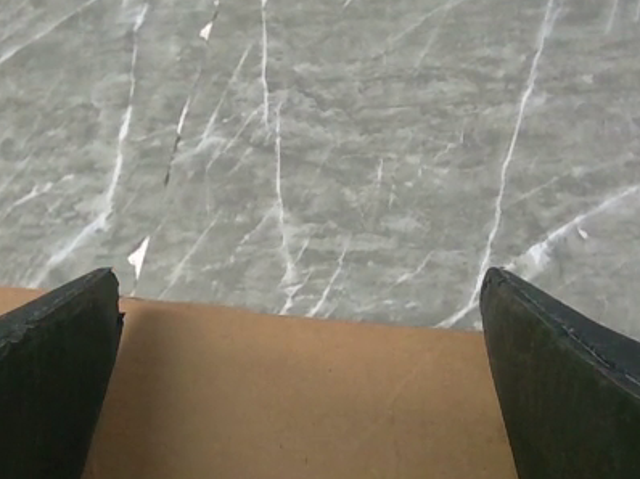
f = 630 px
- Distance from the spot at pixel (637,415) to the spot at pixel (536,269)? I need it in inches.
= 11.4
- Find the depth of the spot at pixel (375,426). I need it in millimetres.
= 138
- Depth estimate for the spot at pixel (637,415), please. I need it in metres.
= 0.077
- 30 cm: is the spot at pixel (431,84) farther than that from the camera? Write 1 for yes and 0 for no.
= 1
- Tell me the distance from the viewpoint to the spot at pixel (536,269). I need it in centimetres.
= 35.4
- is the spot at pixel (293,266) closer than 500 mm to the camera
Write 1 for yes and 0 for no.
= 1
